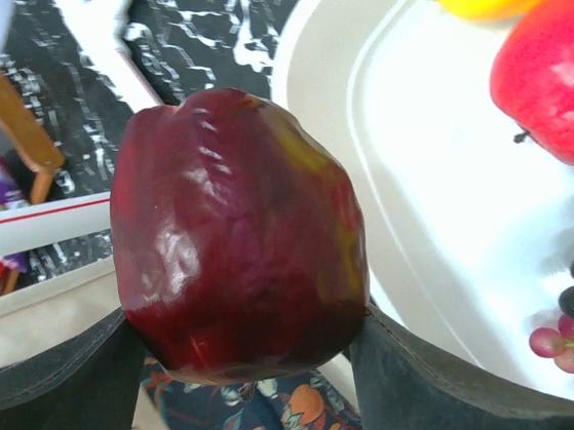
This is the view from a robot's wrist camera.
**Question:** Quick check: width of the dark red apple @ [239, 236]? Measure in m. Roughly is fine. Return JSON.
**Answer:** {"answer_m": 0.07}

**Question:** Quick one: depth of the dark red apple @ [239, 236]? Measure in m. Roughly is fine. Return JSON.
**Answer:** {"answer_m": 0.10}

